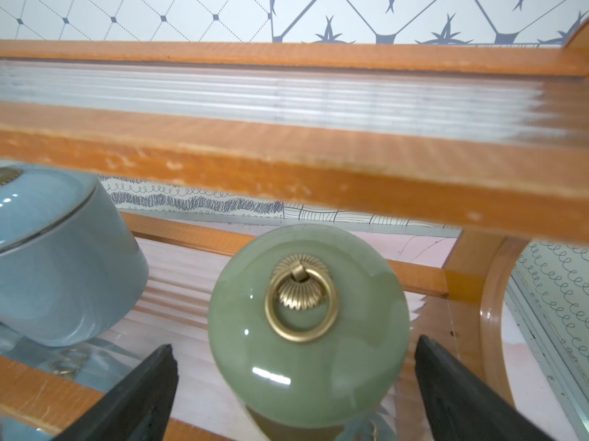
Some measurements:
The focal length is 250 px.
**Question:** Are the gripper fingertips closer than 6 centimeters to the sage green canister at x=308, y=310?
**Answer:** yes

